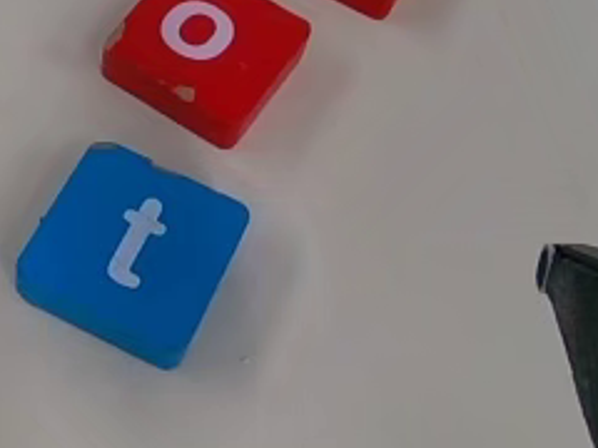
- Do you know how wide the blue block located at 130,252 is?
A) 6.6 cm
B) 29.5 cm
C) 14.0 cm
D) 3.1 cm
- D)
